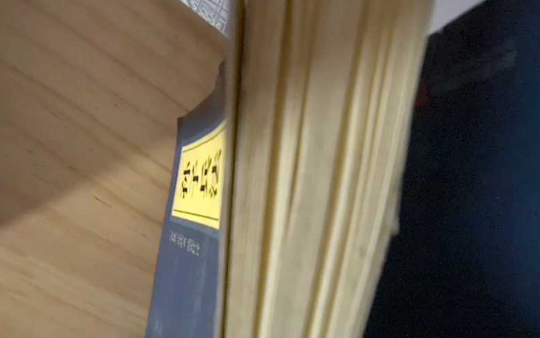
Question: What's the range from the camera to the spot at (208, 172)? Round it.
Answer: About 17 cm

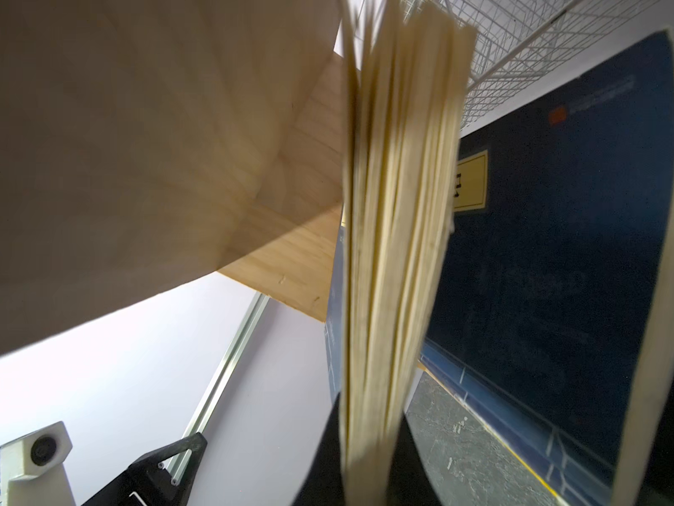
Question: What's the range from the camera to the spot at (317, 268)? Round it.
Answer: About 25 cm

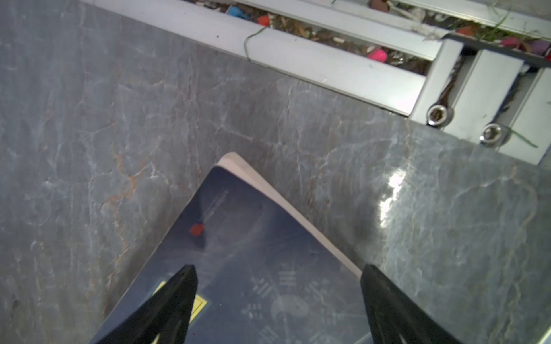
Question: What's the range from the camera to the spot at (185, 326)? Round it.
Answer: About 9 cm

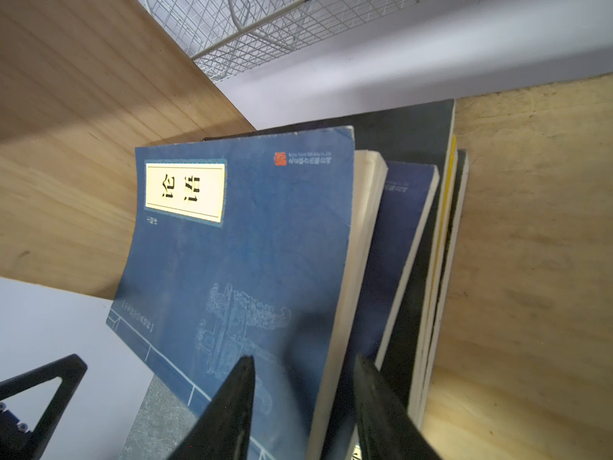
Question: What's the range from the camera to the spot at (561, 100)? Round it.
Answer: About 13 cm

